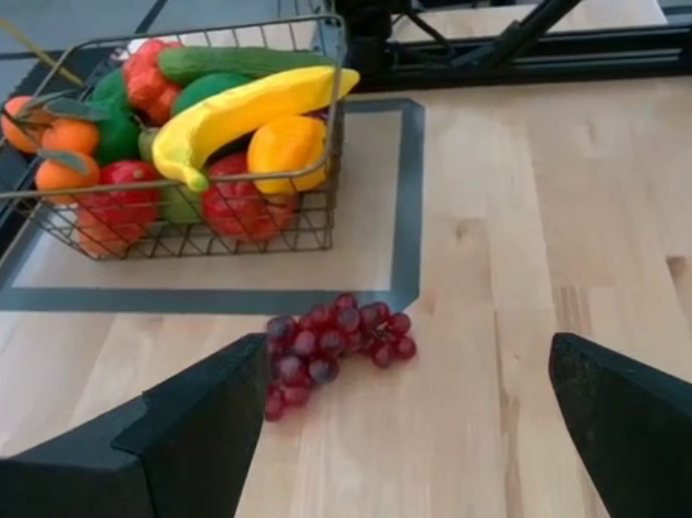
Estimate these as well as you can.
1. Seen from the reverse side of a transparent slide of this photo, which side of the leaf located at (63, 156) is the cucumber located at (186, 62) on: left or right?
A) right
B) left
B
2. If you tore the picture into two strips with a vertical tear separating the cucumber from the leaf, which strip would the leaf be on, the right or left strip?
A) left
B) right
A
